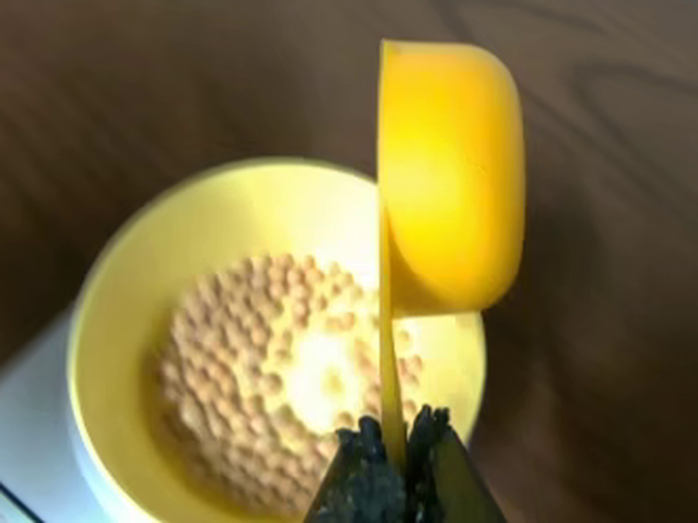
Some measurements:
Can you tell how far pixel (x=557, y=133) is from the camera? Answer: 34.3 centimeters
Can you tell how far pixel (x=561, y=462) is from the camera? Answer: 27.2 centimeters
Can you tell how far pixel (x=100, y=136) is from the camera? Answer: 32.6 centimeters
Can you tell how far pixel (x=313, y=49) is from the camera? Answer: 35.7 centimeters
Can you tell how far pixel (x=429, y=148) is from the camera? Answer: 11.4 centimeters
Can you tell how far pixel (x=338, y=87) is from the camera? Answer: 34.7 centimeters
